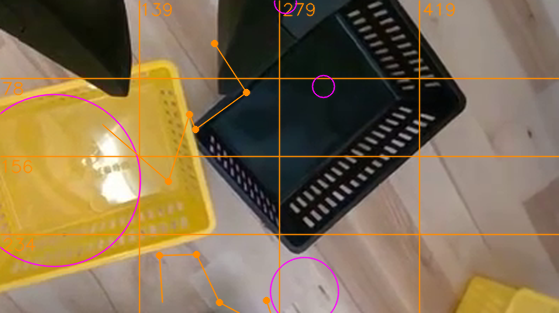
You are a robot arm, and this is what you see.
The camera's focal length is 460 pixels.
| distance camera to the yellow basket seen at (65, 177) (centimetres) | 31.1 |
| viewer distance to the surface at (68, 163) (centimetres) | 31.0 |
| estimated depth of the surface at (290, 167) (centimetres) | 35.5 |
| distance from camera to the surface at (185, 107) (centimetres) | 26.6 |
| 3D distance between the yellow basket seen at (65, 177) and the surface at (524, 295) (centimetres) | 35.0 |
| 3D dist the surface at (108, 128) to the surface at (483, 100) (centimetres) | 29.4 |
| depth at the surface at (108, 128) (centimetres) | 31.3 |
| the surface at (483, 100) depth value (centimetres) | 38.9 |
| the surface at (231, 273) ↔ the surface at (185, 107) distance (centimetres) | 15.4 |
